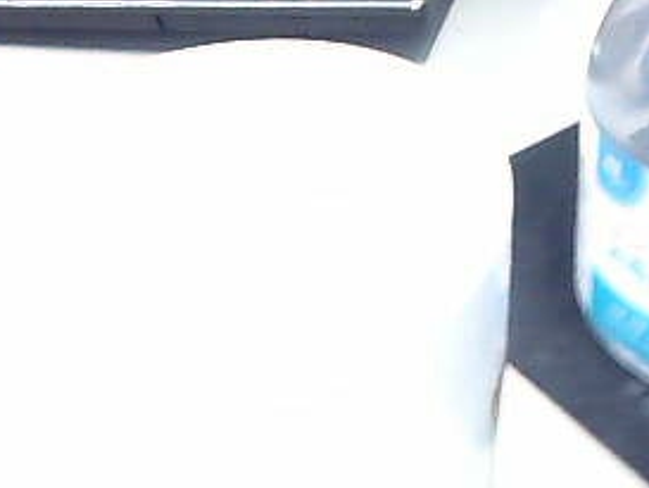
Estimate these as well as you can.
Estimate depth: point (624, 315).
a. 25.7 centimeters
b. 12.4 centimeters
a.
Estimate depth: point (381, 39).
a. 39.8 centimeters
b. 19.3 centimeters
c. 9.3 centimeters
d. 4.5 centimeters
a.
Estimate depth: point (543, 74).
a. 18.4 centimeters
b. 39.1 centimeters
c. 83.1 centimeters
b.
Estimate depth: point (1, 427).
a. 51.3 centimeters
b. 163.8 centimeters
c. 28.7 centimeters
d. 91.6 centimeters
c.
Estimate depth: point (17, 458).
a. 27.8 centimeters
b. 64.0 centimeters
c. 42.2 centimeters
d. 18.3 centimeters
a.
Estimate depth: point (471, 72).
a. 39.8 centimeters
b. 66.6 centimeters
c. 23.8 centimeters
a.
